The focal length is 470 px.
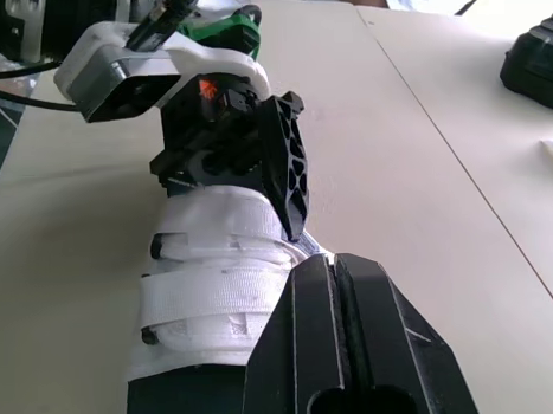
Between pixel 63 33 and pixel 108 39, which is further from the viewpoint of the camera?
pixel 63 33

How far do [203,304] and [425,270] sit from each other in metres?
0.182

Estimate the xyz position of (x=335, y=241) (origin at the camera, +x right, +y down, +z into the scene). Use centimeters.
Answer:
(4.3, 2.6, 33.6)

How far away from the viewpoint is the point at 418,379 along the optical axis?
0.059m

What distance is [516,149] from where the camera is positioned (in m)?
0.479

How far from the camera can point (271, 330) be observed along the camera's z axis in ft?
0.235

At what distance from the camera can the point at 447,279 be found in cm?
32.2

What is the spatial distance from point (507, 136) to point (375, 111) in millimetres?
149

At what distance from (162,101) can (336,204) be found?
162 mm

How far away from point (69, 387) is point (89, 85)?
0.489 feet

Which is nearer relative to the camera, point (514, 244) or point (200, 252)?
point (200, 252)

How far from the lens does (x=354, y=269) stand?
0.081 m

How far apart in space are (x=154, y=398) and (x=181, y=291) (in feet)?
0.162

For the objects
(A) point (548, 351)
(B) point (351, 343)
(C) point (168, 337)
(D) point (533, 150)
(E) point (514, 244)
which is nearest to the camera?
(B) point (351, 343)

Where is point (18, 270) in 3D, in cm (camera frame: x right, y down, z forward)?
(-15.6, 3.8, 28.5)

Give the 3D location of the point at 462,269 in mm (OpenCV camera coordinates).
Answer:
(137, 46, 333)

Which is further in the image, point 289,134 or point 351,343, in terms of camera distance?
point 289,134

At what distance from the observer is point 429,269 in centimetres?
32.8

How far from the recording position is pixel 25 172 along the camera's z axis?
348 mm

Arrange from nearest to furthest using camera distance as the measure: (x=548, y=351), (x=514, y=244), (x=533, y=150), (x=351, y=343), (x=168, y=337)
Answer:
(x=351, y=343)
(x=168, y=337)
(x=548, y=351)
(x=514, y=244)
(x=533, y=150)

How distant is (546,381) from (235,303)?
7.99 inches

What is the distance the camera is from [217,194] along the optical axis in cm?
25.0

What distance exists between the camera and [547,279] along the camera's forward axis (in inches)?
13.21
